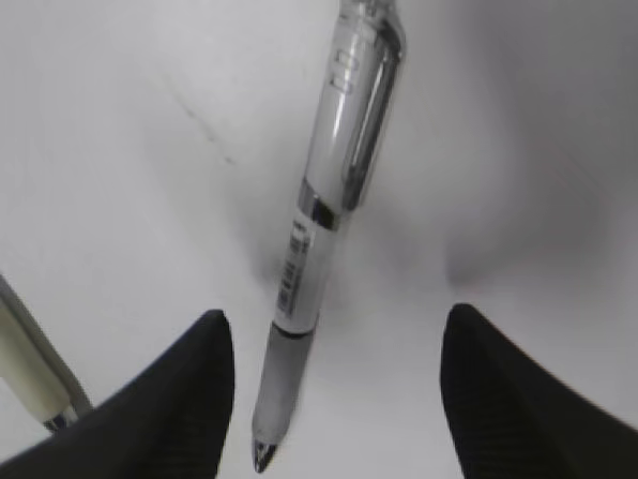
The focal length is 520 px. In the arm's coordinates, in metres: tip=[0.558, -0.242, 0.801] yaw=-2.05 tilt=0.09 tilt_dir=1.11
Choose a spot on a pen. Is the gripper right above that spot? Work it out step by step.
Pen: pixel (367, 54)
Going straight down, the gripper lands at: (345, 294)
Offset right in the picture ≈ 0.004 m
Offset up in the picture ≈ 0.063 m
Picture right, in the arm's axes = (cos(yaw), sin(yaw)) = (cos(-2.05), sin(-2.05)) = (-0.461, -0.887)
Picture up, in the arm's axes = (-sin(yaw), cos(yaw)) = (0.887, -0.461)
Move = offset right × picture right + offset up × picture up = 0.004 × (-0.461, -0.887) + 0.063 × (0.887, -0.461) = (0.054, -0.033) m
Goal = tip + move = (0.558, -0.242) + (0.054, -0.033) = (0.612, -0.275) m
Length of the move = √(0.054² + (-0.033)²) = 0.063 m
Lined up (within 0.02 m)? 0.063 ≥ 0.02, so no
